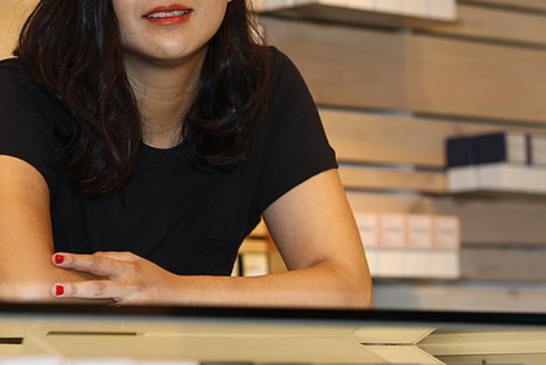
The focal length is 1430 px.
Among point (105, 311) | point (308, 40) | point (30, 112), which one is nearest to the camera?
point (105, 311)

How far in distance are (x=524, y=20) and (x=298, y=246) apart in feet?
8.41

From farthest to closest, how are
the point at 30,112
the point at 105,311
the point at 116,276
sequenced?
the point at 30,112 > the point at 116,276 > the point at 105,311

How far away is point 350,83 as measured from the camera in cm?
417

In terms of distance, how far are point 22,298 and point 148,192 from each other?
489 mm

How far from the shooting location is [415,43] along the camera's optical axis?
4301 mm

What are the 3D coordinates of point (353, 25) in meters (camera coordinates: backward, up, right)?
(-4.20, 0.46, 0.24)

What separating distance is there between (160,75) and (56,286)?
61cm

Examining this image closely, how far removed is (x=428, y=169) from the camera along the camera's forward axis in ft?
14.2

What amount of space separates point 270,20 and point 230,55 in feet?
5.75

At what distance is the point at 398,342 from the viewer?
1.29 meters

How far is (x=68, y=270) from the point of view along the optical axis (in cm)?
178

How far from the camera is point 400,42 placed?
14.0ft

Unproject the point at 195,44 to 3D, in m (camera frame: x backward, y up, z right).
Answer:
(-2.11, 0.20, -0.12)

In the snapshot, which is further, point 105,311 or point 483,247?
point 483,247

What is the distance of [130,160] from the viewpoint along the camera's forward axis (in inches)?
81.5

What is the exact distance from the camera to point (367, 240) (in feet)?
12.4

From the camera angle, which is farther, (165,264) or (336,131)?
(336,131)

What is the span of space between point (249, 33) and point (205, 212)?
1.09 ft

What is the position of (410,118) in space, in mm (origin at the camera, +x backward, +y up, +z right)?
(-4280, 191, 412)

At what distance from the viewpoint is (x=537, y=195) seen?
13.8 ft

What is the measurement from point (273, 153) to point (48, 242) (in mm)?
479

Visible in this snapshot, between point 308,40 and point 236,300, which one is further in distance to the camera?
point 308,40
